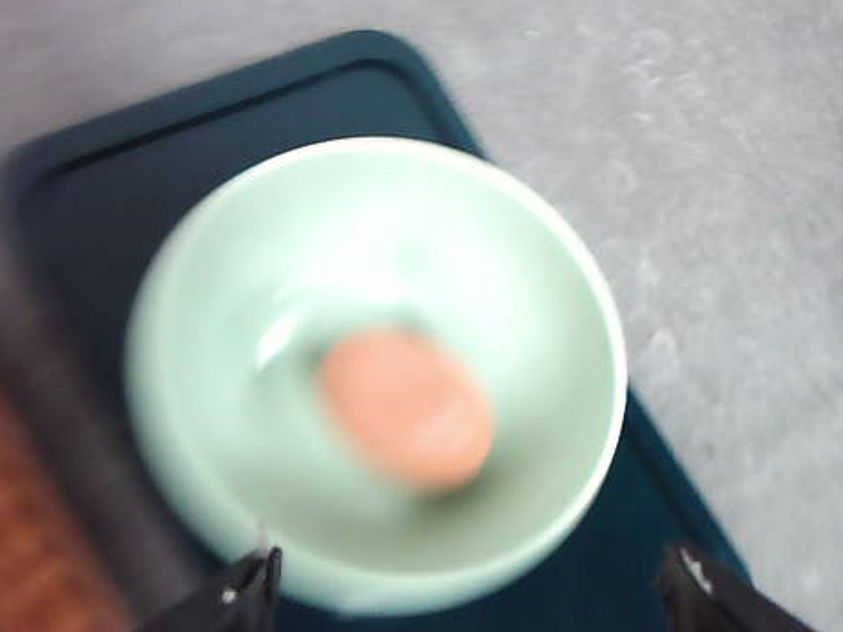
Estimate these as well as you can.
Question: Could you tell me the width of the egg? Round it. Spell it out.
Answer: Two inches

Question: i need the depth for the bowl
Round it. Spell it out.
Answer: Eleven inches

